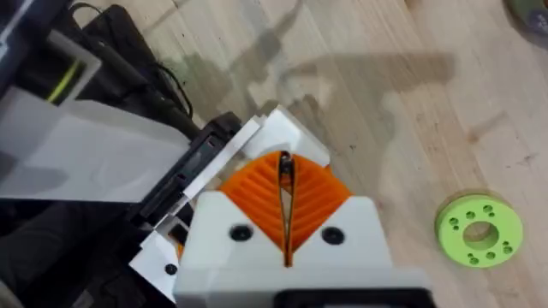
From the camera's viewpoint, the closer of the spot at pixel (326, 269) and the thin dark screw at (285, 169) is the spot at pixel (326, 269).
Of the two, the spot at pixel (199, 225) and the spot at pixel (339, 51), the one nearest the camera is the spot at pixel (199, 225).
The spot at pixel (397, 118) has a depth from the camera of 373 mm.
